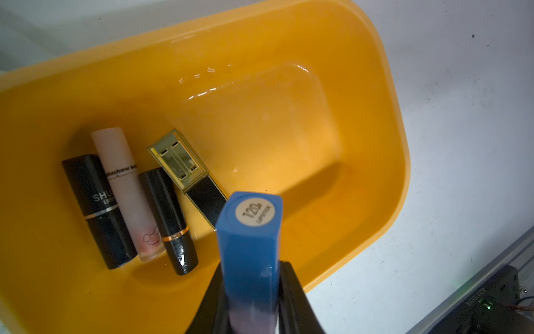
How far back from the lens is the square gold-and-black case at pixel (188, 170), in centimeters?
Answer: 14 centimeters
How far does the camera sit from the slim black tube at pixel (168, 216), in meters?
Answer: 0.14 meters
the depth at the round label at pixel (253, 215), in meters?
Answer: 0.06 meters
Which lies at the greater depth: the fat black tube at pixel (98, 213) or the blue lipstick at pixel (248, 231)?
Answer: the fat black tube
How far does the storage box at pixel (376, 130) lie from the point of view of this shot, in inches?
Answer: 6 inches
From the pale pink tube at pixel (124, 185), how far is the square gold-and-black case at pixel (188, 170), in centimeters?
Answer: 4 centimeters
